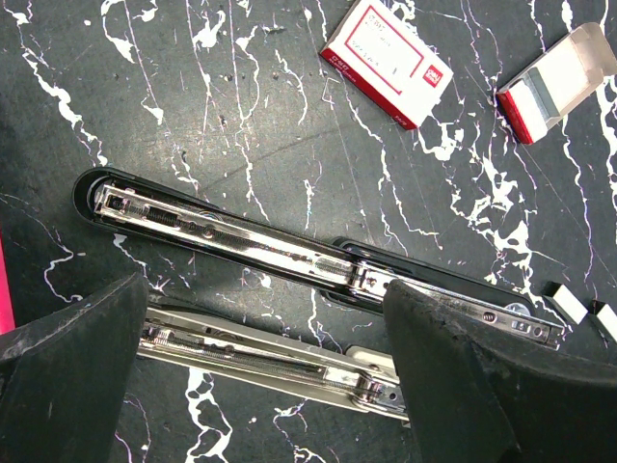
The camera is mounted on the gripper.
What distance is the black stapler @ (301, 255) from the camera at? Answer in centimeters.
21.0 centimetres
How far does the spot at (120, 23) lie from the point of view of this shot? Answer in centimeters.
19.2 centimetres
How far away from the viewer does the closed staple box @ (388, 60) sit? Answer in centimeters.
23.1 centimetres
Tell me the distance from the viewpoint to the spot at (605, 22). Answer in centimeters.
29.4 centimetres
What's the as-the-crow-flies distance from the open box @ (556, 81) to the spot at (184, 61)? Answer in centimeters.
22.9 centimetres
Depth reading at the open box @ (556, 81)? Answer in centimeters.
27.6 centimetres
